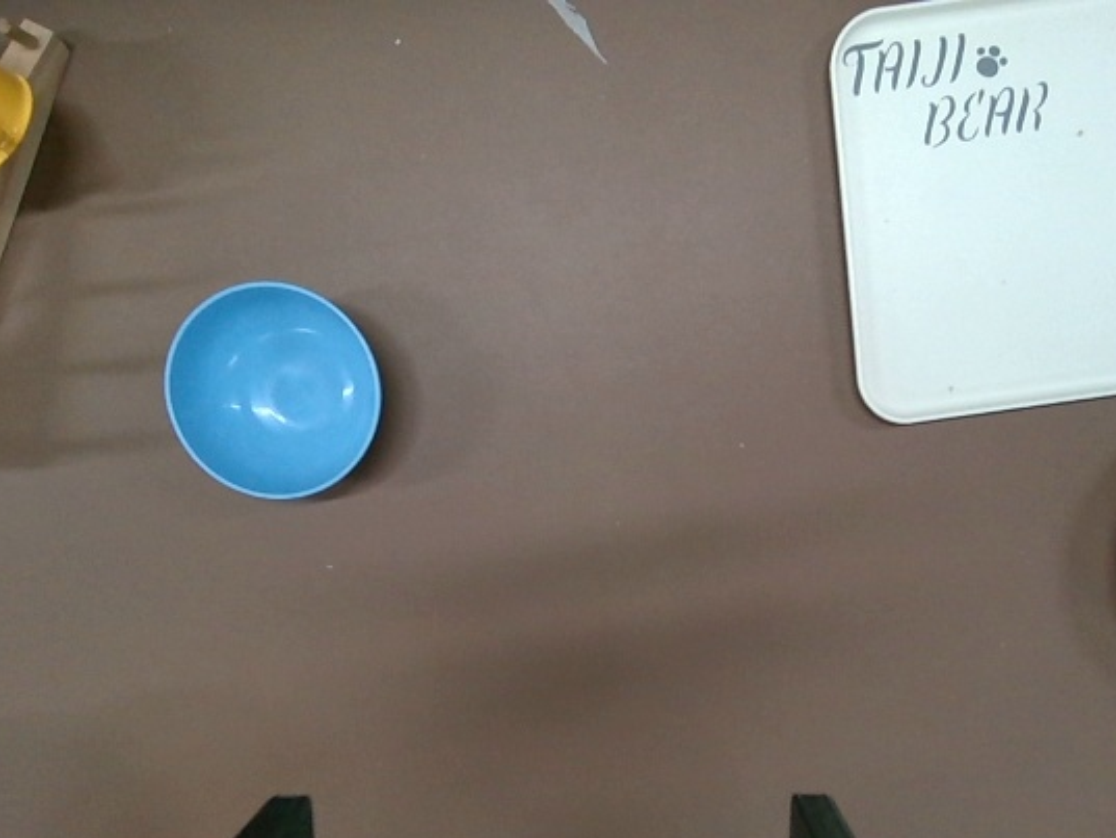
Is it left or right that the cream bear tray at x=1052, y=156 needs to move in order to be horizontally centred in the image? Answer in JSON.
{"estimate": "left"}
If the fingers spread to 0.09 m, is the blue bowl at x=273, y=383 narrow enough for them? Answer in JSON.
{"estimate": false}
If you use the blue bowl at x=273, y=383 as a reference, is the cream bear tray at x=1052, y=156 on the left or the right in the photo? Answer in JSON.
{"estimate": "right"}
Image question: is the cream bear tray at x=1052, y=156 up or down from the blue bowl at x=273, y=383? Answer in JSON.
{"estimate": "up"}
